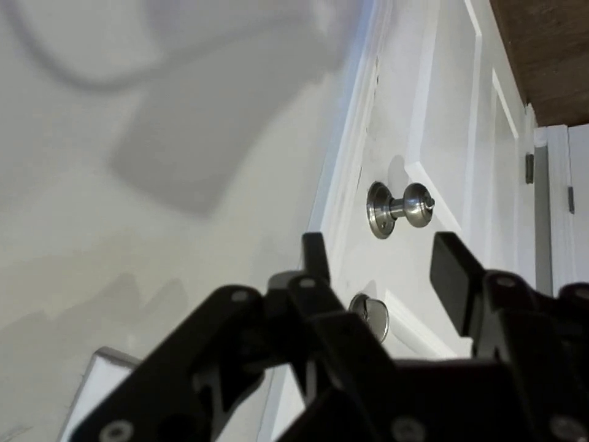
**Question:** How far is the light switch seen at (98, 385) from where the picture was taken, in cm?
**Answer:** approx. 23.7 cm

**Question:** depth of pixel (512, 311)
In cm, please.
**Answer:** approx. 10.4 cm

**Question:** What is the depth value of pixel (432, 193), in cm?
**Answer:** approx. 72.0 cm

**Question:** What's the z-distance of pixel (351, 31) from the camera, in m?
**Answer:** approx. 0.529 m

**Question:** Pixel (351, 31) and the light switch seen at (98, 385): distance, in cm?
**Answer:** approx. 45.8 cm

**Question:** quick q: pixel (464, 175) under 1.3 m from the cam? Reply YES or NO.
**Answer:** YES

